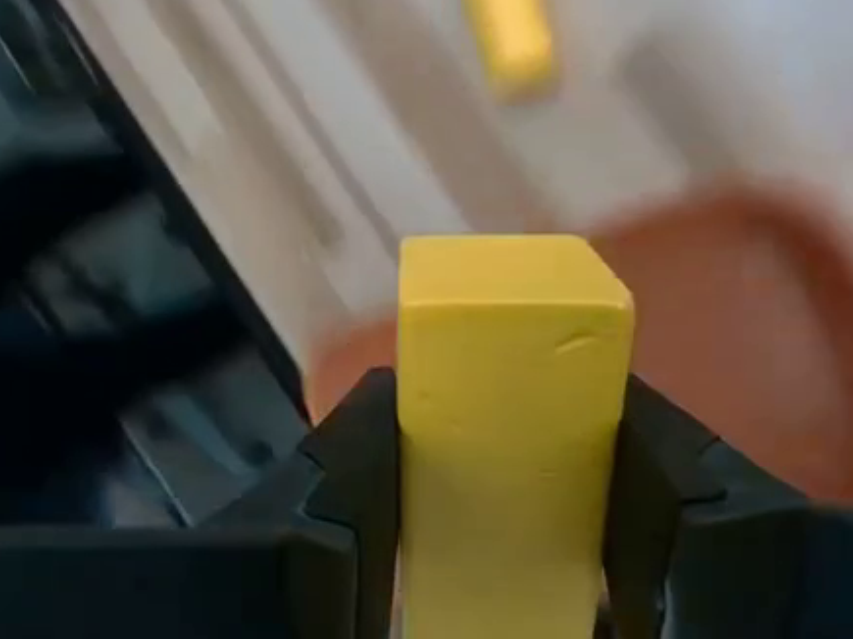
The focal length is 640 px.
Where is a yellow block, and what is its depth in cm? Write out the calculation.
Pixel: (512, 394)
Opposite edges: (401, 437), (614, 437)
Span in the image = 614 − 401 = 213 px
Real span ≈ 2.7 cm
Depth = focal length × real span ÷ span in the image = 640 × 2.7 ÷ 213 = 8.1 cm
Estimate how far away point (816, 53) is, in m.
0.219
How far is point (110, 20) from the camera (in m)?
0.378
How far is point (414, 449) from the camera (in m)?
0.082
